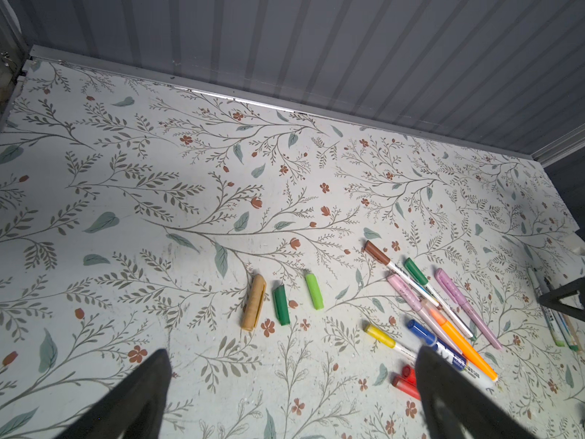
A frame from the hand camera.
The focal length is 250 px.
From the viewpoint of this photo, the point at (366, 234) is 39cm away.
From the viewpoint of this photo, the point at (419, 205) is 45cm away.
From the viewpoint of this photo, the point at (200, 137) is 35cm away.
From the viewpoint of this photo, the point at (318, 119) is 46cm away.
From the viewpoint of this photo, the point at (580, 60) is 48cm away.
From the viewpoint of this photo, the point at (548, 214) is 60cm away.
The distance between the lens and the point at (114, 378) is 22cm.
